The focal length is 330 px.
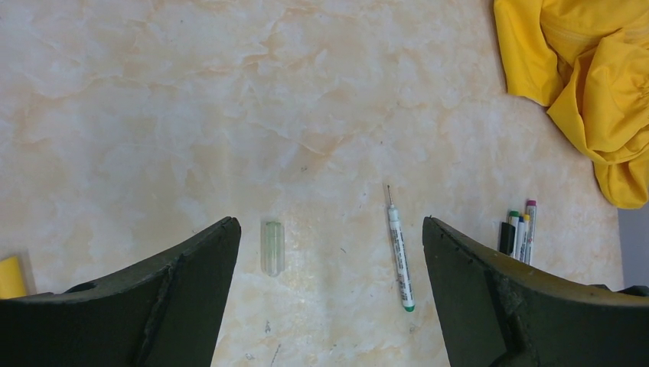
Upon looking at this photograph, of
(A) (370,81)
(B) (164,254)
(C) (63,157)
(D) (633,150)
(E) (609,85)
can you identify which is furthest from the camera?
(D) (633,150)

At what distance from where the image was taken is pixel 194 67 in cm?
24.9

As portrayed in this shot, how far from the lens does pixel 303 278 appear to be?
28.4 cm

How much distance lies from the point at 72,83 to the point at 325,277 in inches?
9.30

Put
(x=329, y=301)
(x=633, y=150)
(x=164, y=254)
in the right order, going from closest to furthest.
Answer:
(x=164, y=254) < (x=329, y=301) < (x=633, y=150)

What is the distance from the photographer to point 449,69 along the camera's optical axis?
14.67 inches

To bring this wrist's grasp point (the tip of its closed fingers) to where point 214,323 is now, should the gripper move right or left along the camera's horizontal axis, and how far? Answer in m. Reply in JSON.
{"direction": "left", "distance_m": 0.042}

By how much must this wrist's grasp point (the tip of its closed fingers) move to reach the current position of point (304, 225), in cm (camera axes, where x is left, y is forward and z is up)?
(2.2, 13.7, -1.7)

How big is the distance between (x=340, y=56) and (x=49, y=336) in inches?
11.78

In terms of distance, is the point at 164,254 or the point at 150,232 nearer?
the point at 164,254

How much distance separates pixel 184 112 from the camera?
0.245 meters

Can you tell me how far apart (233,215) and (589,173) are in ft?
1.766

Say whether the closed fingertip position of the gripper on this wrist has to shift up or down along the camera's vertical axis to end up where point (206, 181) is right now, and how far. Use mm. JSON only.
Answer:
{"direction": "up", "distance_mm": 21}

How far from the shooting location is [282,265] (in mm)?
276

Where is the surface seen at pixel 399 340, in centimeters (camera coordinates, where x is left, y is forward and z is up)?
(-7.0, 32.9, -15.7)

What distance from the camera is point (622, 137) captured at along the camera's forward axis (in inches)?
16.96

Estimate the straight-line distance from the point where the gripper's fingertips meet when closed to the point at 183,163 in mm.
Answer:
148

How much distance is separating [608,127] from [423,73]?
0.275 meters

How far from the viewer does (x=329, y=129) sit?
30.0 centimetres

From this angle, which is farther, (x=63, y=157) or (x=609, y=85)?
(x=609, y=85)

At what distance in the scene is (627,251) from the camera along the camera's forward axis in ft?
1.804

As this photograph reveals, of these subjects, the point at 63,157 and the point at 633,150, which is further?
the point at 633,150

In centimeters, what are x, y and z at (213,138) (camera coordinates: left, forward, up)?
(9.0, 25.4, 3.5)

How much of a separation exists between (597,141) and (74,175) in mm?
565

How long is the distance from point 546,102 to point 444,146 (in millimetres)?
197

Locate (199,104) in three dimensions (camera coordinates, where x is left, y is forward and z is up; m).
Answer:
(0.099, 0.250, 0.060)

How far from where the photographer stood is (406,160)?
340mm
